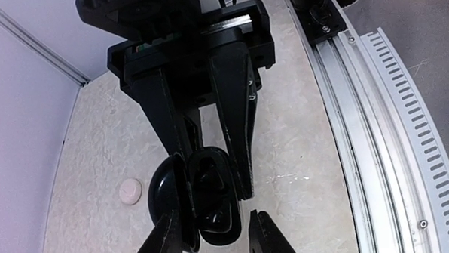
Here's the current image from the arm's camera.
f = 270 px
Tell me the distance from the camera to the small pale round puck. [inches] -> Roughly 17.2 inches from the viewpoint.
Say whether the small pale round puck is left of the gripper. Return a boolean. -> True
